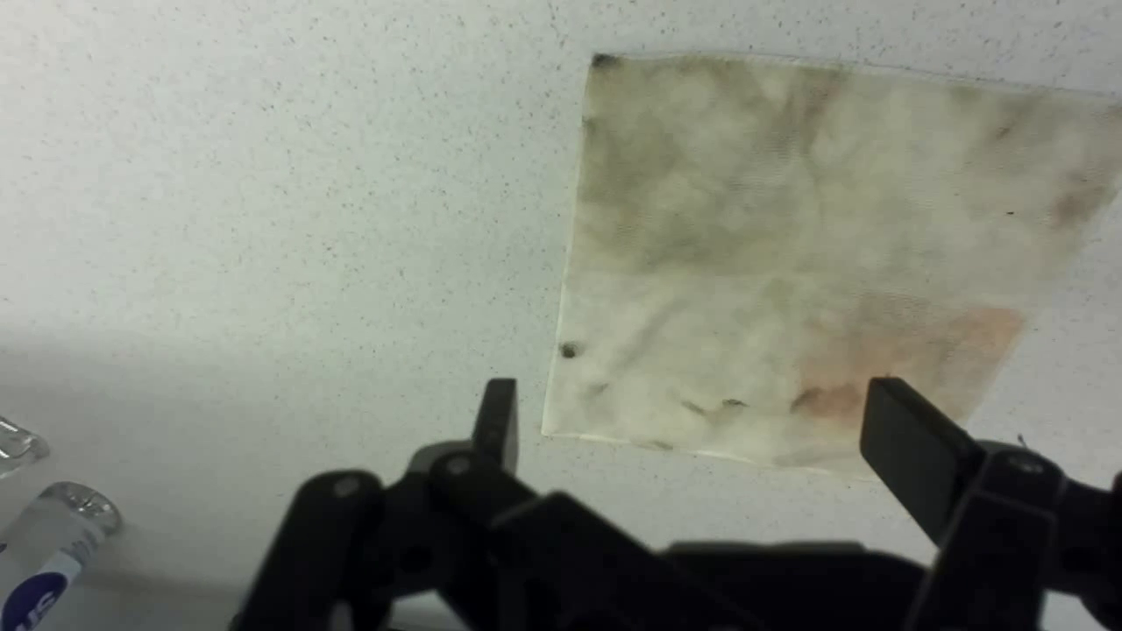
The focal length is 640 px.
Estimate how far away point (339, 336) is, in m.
0.469
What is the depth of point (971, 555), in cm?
8.5
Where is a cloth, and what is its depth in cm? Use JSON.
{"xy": [788, 219], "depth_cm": 37.7}
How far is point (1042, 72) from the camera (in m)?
0.319
